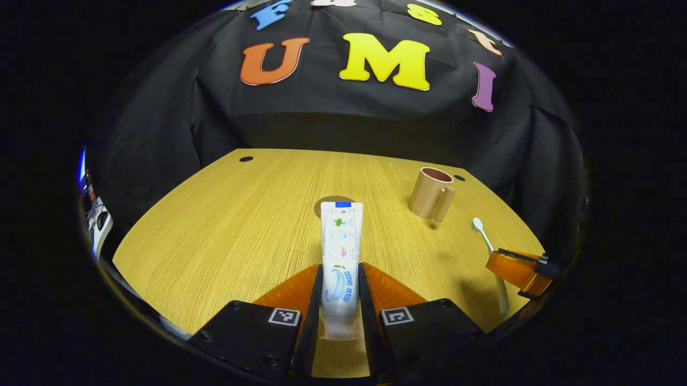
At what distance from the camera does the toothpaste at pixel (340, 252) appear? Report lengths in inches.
The camera is 5.1 in from the toothpaste at pixel (340, 252).
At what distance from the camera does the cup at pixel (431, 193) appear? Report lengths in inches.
The camera is 11.6 in from the cup at pixel (431, 193).
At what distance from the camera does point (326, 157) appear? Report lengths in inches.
The camera is 22.8 in from point (326, 157).
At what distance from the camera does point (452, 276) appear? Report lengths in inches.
The camera is 7.8 in from point (452, 276).
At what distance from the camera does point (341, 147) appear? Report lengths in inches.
The camera is 25.0 in from point (341, 147).
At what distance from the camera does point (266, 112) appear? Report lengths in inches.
The camera is 21.2 in from point (266, 112).
